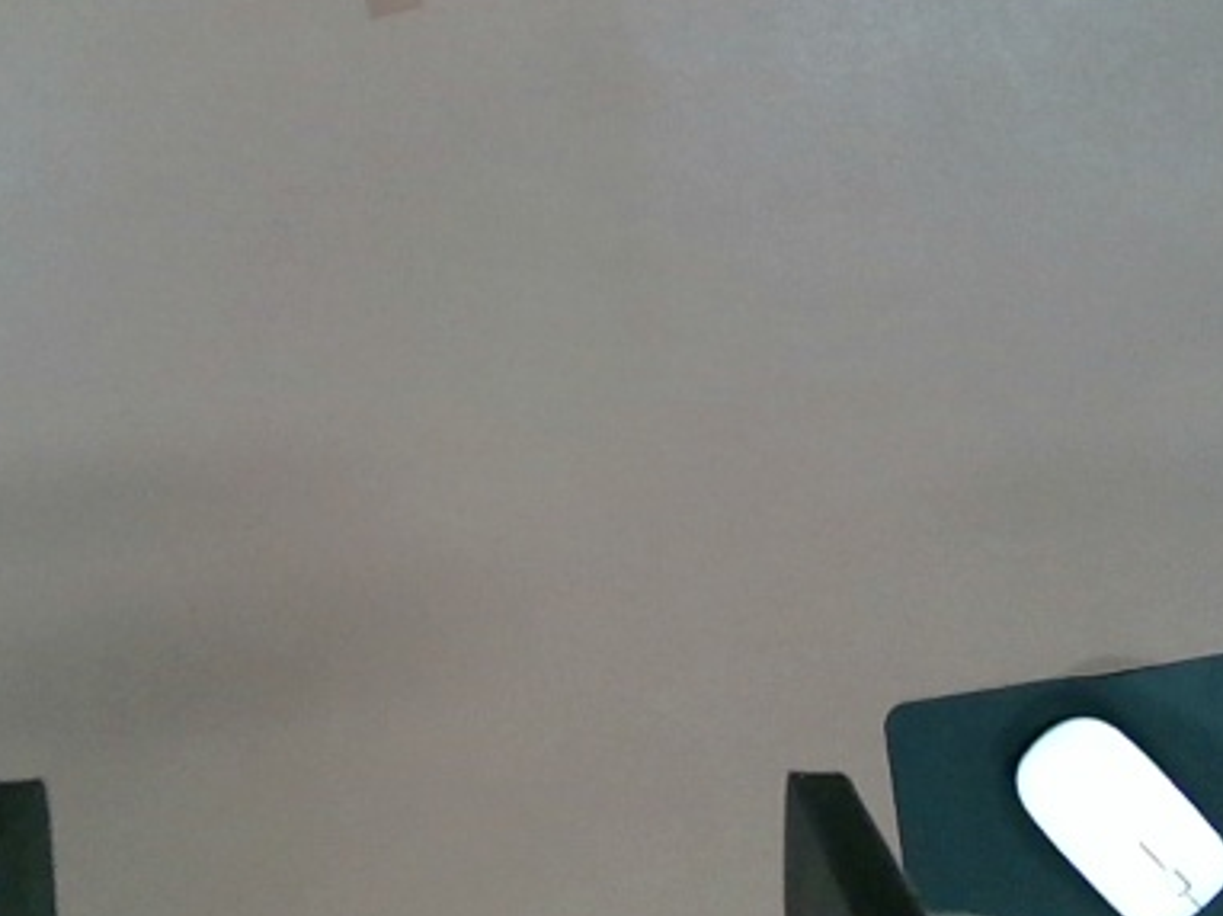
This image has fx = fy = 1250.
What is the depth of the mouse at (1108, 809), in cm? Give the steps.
True size ≈ 10.6 cm
Endpoints: (1042, 738), (1202, 909)
Size in the image = sqrt((1202 - 1042)^2 + (909 - 738)^2) = 234 px
Distance = focal length * true size / size in the image = 1250 * 10.6 / 234 = 56.6 cm
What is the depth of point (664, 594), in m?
0.56
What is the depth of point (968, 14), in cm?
53.4
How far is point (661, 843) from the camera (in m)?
0.57
